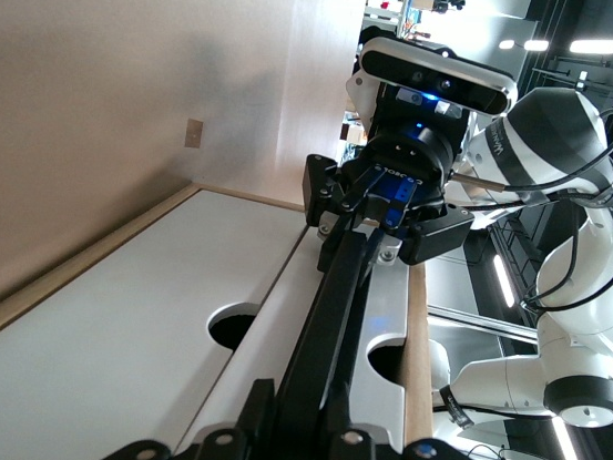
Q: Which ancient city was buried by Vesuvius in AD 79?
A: Pompeii was buried by the eruption of Vesuvius in AD 79.
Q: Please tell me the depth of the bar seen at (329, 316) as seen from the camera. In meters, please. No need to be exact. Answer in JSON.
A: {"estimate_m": 0.18}
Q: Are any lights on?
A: Yes, several are on.
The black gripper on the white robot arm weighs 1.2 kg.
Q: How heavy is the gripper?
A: The gripper weighs 1.2 kg.
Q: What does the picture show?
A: A white robot arm with a black gripper and a camera is next to white panels with round dark holes and wooden edging, with bright ceiling lights in the background.
